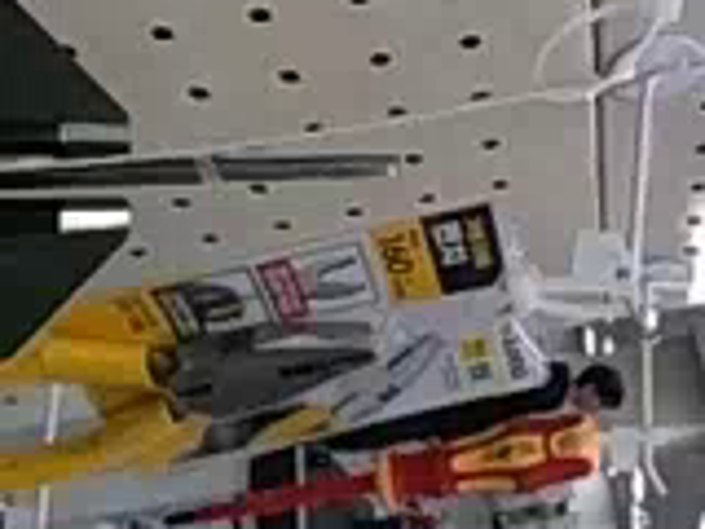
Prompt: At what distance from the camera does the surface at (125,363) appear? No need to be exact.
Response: Around 0.28 m.

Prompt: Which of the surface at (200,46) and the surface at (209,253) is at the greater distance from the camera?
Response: The surface at (209,253).

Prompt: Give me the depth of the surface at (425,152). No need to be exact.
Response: Around 0.35 m.

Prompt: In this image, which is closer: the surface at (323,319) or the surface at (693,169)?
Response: The surface at (323,319).

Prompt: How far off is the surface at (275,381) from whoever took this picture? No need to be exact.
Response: Around 0.28 m.

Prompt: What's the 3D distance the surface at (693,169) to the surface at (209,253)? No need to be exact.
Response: Around 0.20 m.

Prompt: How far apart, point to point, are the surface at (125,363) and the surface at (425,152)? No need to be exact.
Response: Around 0.13 m.

